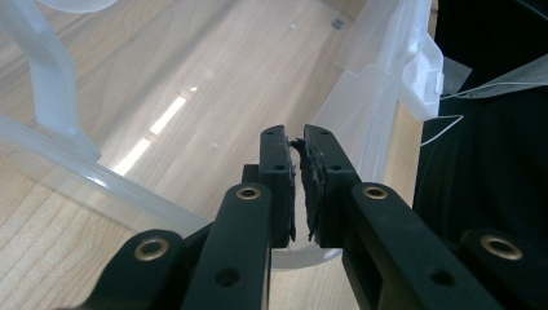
> I want the one farther from the camera, point (x=63, y=218) or point (x=123, y=75).
Looks like point (x=123, y=75).
> Could you check if point (x=401, y=262) is closer to the camera than 2 centimetres?
Nope
> Tell me how far into the scene point (x=445, y=142) sits, measured from the camera.
Estimated at 28.2 centimetres.
> Is the gap between the camera and point (x=256, y=20) smaller than 52 centimetres?
Yep
> How far does point (x=97, y=153) lie from the point of view of this shot?
Roughly 17.9 centimetres.
> Give the depth of point (x=212, y=187) relative to the camera.
18.7 centimetres.
> Next, the distance between point (x=123, y=75) and point (x=401, y=262).
22.5 centimetres or so.
> Can you estimate how far point (x=256, y=20) is from point (x=63, y=218)?
I get 23.4 centimetres.
